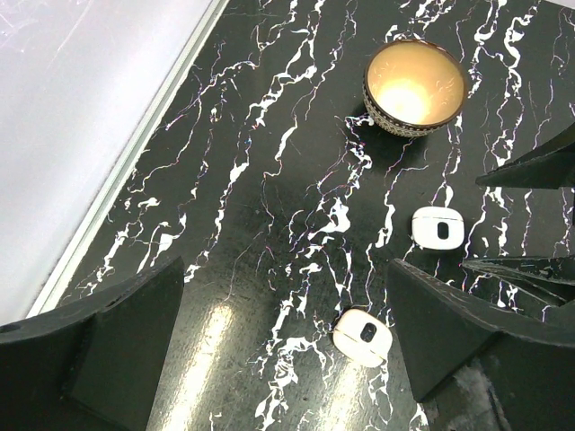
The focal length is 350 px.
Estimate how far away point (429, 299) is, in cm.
10.4
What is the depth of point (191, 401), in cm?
33.1
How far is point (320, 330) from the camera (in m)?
0.353
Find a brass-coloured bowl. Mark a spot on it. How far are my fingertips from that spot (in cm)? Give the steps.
Where the fingertips would meet: at (284, 264), depth: about 14.9 cm
Brass-coloured bowl: at (414, 81), depth: about 40.5 cm
Ahead = object depth - fingertip depth = 40.5 - 14.9 = 25.6 cm
Right of the fingertips: about 14.8 cm
Down from the fingertips: about -18.0 cm
Straight-line distance = sqrt(ahead^2 + right^2 + down^2) = sqrt(25.6^2 + 14.8^2 + (-18.0)^2) = 34.6 cm
